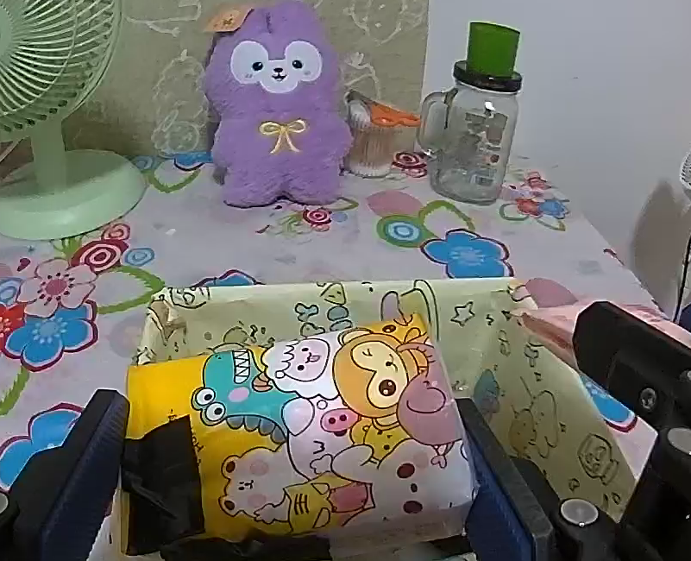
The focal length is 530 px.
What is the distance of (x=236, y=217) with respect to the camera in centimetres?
49.6

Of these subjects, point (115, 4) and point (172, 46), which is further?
point (172, 46)

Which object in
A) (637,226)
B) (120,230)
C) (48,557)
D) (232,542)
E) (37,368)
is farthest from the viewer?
(637,226)

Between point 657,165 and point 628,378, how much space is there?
0.826 metres

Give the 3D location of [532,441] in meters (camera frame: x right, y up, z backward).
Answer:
(0.095, -0.080, -0.247)

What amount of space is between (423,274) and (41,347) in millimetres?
309

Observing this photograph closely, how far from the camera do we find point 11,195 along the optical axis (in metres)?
0.461

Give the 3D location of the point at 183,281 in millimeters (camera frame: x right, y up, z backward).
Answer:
(-129, -2, -410)

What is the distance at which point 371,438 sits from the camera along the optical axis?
0.103 metres

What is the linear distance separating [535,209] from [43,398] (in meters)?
0.510

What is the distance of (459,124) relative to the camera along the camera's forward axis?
51.6 centimetres

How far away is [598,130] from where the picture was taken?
0.699 metres

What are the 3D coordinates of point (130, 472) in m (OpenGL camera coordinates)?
(-0.044, -0.041, -0.100)

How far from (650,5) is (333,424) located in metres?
0.775

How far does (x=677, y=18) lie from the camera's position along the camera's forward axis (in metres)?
0.606

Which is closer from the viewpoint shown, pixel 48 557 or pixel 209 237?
pixel 48 557

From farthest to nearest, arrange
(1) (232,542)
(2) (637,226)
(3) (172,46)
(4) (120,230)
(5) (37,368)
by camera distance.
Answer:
(2) (637,226), (3) (172,46), (4) (120,230), (5) (37,368), (1) (232,542)

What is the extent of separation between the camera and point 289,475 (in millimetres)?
99

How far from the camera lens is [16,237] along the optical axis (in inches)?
17.19

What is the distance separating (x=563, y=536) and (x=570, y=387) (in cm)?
16.7

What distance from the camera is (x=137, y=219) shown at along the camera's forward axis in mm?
478

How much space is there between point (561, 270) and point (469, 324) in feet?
0.751

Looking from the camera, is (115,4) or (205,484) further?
(115,4)
